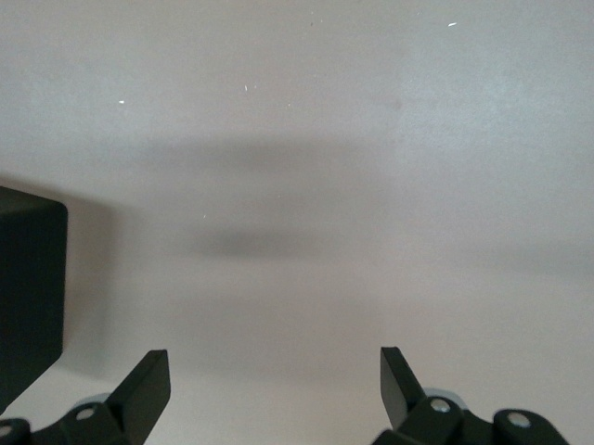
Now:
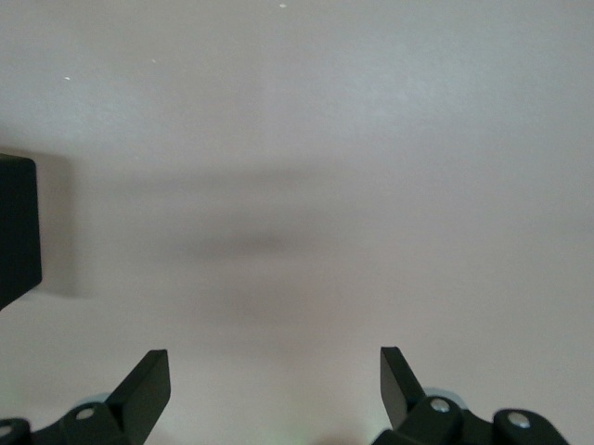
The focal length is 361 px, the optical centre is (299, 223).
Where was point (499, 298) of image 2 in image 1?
out of view
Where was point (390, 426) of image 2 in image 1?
on the gripper
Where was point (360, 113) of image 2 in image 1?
[540, 191]
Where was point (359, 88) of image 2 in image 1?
[546, 156]
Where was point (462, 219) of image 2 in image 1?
out of view
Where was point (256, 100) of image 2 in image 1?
[386, 158]
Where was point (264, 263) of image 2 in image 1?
[361, 375]
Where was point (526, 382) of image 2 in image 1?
out of view
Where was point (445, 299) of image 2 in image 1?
out of view
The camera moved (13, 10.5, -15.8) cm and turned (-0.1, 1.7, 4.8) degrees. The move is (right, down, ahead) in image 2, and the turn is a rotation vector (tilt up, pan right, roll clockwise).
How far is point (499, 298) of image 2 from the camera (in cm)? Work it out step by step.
Match in image 1: out of view, so can't triangulate
Depth by eye ≈ 55.2 cm
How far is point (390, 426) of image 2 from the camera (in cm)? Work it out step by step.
Match in image 1: it moves with the camera, so can't triangulate
Depth by eye ≈ 62.9 cm
